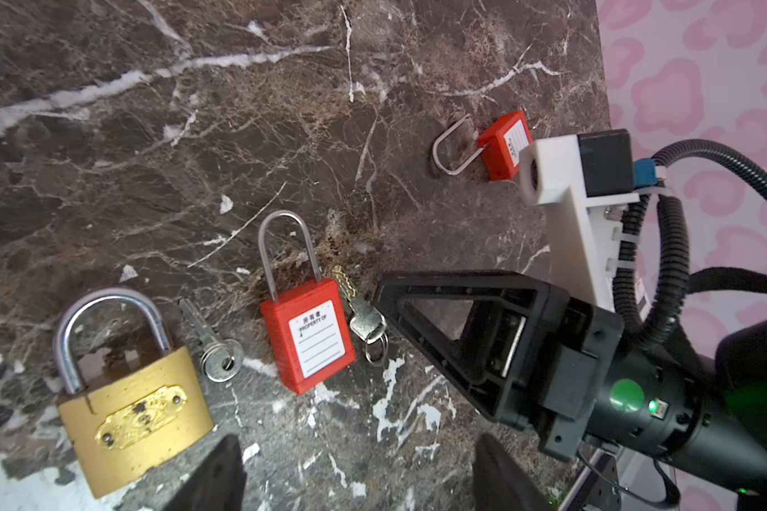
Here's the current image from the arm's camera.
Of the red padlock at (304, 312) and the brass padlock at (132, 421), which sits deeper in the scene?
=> The red padlock.
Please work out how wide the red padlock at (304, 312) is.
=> ~4 cm.
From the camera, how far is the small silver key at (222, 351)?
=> ~19 cm.
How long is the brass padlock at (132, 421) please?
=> ~7 cm.
